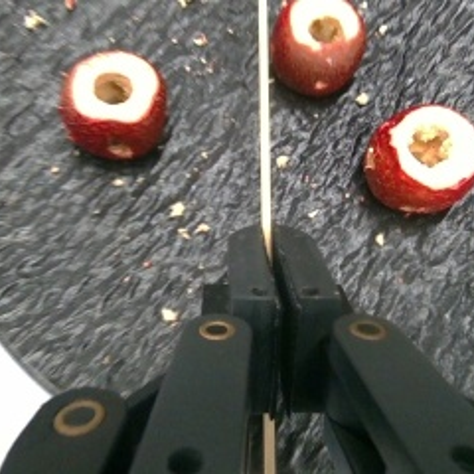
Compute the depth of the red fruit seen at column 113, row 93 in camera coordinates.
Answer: Roughly 0.124 m from the viewpoint.
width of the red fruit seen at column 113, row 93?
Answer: About 0.028 m, judging by the image.
